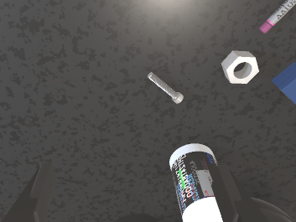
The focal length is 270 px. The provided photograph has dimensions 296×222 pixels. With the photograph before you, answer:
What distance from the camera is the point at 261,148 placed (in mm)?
398

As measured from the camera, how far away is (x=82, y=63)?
0.29 metres

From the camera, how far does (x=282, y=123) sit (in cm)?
37.5

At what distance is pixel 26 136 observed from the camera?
1.125ft
